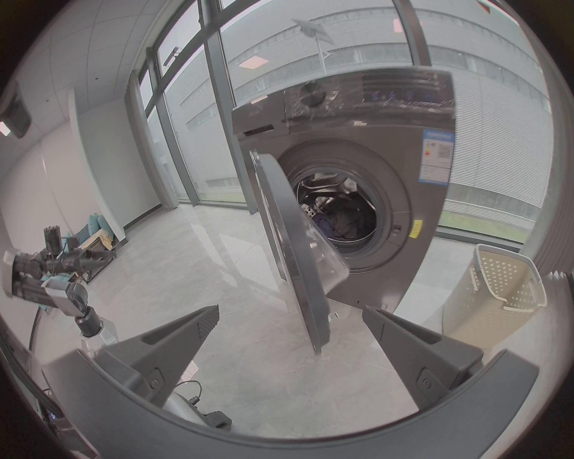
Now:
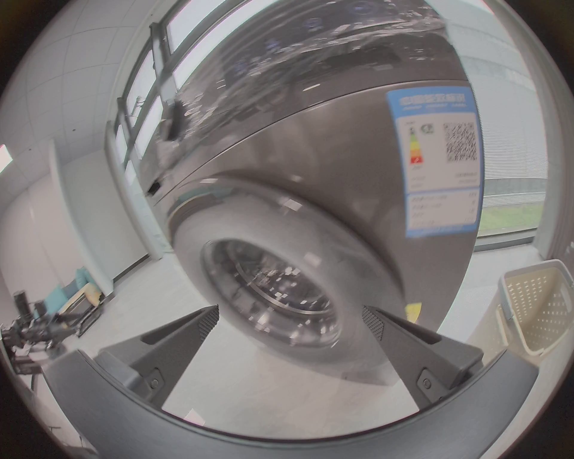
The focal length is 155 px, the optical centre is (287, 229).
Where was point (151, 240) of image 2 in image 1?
[167, 189]
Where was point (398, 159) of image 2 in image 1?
[421, 152]
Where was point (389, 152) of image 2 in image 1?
[418, 149]
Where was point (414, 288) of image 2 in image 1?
[418, 209]
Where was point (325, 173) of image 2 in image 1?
[394, 150]
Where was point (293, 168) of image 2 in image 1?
[382, 145]
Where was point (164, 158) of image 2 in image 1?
[295, 113]
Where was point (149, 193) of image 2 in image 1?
[245, 132]
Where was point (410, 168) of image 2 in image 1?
[424, 156]
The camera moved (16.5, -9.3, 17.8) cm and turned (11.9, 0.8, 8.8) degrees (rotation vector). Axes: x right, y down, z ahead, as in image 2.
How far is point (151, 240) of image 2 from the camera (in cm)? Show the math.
Same point in image 1: (167, 189)
Lens distortion: too large to triangulate
Depth by eye ~ 226.1 cm
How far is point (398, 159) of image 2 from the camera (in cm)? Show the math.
Same point in image 1: (421, 152)
Lens distortion: too large to triangulate
Depth by eye ~ 8.7 cm
